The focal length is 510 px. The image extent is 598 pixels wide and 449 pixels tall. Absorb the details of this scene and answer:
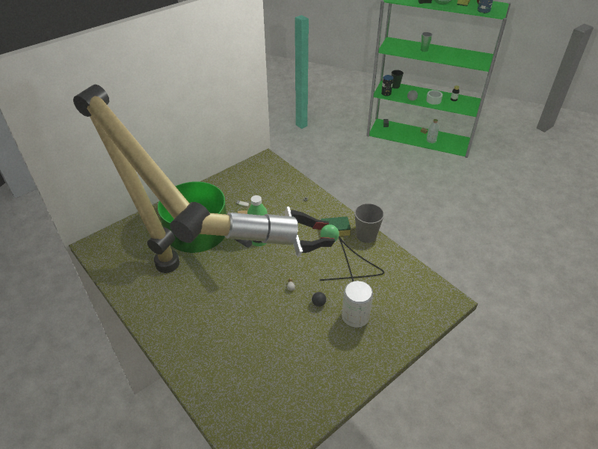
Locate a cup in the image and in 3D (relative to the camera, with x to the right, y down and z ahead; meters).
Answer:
[368, 215], at (0.213, -0.029, 1.581)

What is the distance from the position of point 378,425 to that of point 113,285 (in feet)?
4.168

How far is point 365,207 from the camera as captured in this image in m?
1.564

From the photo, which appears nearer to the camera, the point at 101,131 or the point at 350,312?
the point at 101,131

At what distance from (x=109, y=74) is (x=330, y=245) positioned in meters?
0.777

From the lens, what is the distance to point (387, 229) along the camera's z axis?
9.666ft

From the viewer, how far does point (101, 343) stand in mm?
2408

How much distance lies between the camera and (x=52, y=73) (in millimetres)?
1266

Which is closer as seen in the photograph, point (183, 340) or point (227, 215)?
point (227, 215)

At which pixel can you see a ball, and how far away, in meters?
[330,232], 1.069 meters

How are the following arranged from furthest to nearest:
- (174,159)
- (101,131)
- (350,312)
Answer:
(174,159) → (350,312) → (101,131)

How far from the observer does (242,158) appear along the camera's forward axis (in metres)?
1.866

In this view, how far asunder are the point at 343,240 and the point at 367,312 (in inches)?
12.58

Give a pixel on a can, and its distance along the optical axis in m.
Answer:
(356, 304), 1.278 m

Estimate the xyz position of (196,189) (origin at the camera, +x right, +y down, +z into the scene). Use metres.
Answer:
(-0.325, -0.110, 1.623)

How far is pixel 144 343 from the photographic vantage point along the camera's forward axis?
132.1cm

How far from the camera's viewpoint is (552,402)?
2.194 metres

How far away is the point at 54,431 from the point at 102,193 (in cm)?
117.2

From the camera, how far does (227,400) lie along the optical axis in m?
1.208

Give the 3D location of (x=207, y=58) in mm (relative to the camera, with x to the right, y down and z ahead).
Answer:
(-274, -496, 1536)
